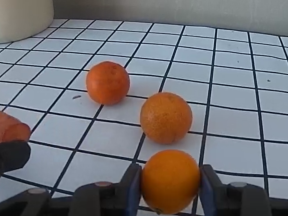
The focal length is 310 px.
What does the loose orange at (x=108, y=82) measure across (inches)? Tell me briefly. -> The loose orange at (x=108, y=82) measures 1.6in across.
